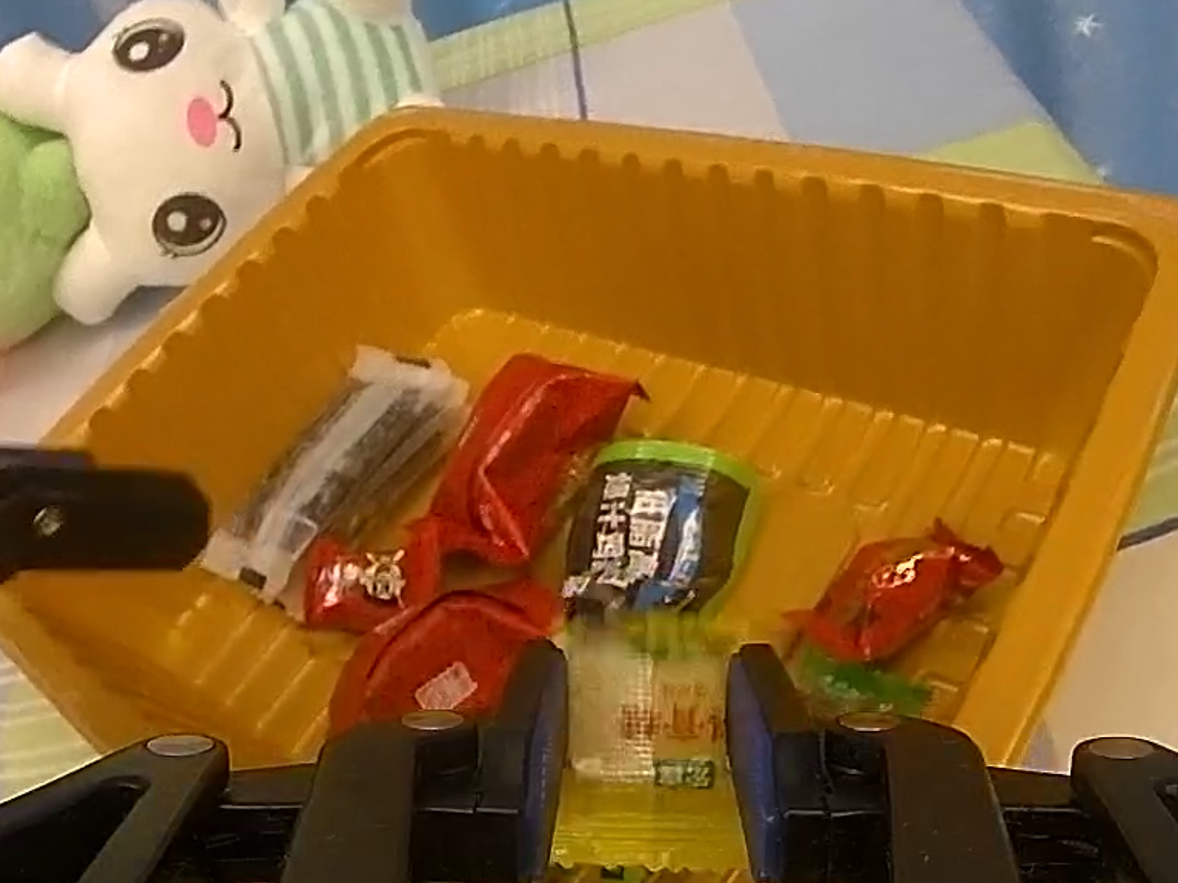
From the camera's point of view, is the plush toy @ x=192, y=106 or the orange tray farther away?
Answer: the plush toy
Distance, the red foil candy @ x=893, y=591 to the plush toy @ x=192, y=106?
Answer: 332 mm
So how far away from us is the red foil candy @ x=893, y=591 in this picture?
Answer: 240 mm
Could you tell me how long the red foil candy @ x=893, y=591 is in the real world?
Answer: 40 mm
